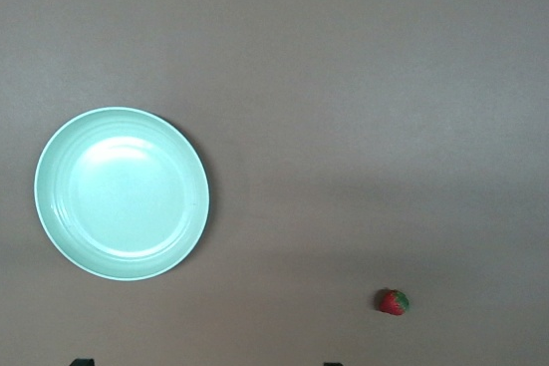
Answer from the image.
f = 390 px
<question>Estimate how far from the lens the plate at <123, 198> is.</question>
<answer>About 49.5 cm.</answer>
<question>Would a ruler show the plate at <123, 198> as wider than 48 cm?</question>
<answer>No.</answer>
